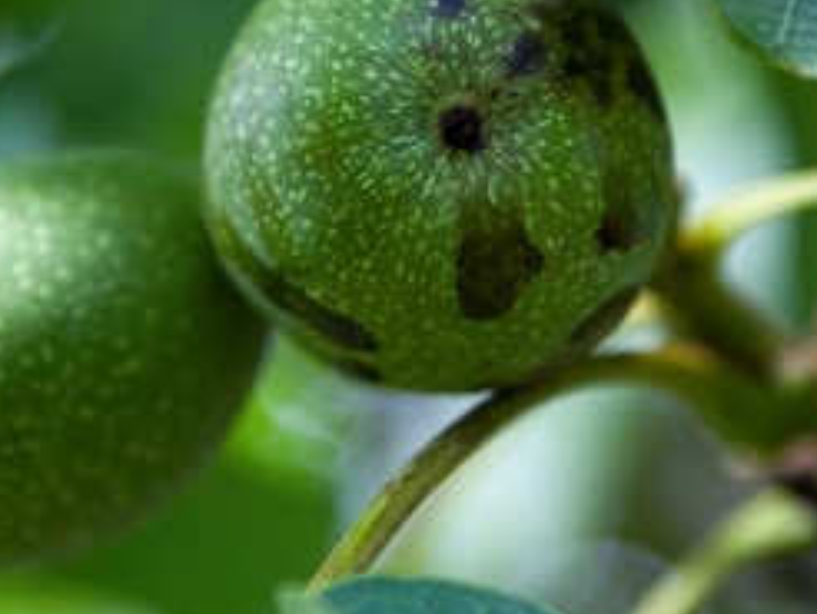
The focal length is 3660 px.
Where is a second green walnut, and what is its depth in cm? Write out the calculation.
Position in the image: (440, 160)
Opposite edges: (247, 24), (632, 300)
Apparent size = √((632 − 247)² + (300 − 24)²) = 474 px
Physical size ≈ 3.9 cm
Depth = focal length × physical size ÷ apparent size = 3660 × 3.9 ÷ 474 = 30.1 cm
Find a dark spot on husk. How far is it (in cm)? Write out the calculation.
Position in the image: (310, 307)
Opposite edges: (240, 263), (380, 350)
Apparent size = √((380 − 240)² + (350 − 263)²) = 165 px
Physical size ≈ 1.4 cm
Depth = focal length × physical size ÷ apparent size = 3660 × 1.4 ÷ 165 = 31.1 cm
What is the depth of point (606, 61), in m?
0.308
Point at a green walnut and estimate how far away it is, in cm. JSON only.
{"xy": [8, 356], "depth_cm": 33.3}
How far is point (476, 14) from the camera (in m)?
0.305
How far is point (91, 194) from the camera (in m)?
0.340
